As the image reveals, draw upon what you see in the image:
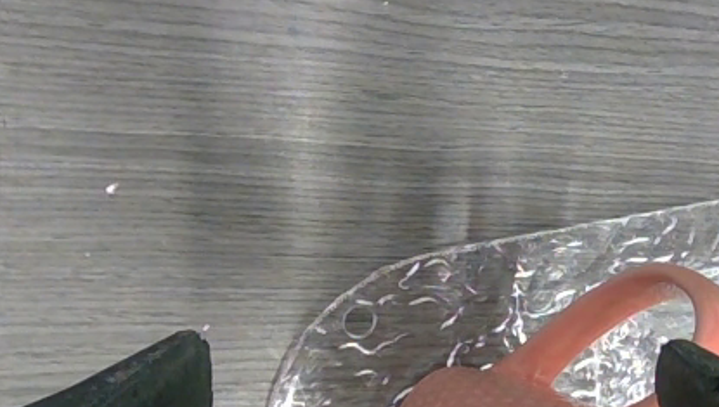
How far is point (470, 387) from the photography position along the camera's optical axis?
7.96 inches

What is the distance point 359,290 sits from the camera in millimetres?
221

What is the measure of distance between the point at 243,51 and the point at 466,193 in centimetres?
7.5

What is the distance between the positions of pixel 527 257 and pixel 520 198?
19 mm

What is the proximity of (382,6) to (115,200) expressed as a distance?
8.8 cm

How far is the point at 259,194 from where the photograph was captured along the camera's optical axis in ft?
0.696

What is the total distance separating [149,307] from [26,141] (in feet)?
0.172

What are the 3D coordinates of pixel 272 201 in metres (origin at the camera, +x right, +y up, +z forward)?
(-0.023, 0.000, 0.213)

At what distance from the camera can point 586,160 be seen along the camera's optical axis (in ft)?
0.757

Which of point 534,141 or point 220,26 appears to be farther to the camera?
point 534,141

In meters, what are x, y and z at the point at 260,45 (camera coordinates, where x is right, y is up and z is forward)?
(-0.025, 0.041, 0.206)

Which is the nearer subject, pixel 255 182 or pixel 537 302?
pixel 255 182

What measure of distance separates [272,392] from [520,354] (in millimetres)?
74

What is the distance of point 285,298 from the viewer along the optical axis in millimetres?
218

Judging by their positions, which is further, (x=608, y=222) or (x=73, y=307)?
(x=608, y=222)

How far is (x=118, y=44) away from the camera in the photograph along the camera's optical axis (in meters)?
0.199

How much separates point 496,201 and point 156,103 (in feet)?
0.328

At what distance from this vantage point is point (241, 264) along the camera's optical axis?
21.4 centimetres

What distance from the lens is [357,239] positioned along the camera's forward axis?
220 millimetres

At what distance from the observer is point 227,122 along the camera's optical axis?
208mm

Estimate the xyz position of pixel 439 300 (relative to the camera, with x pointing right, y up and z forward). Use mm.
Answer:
(25, -30, 227)
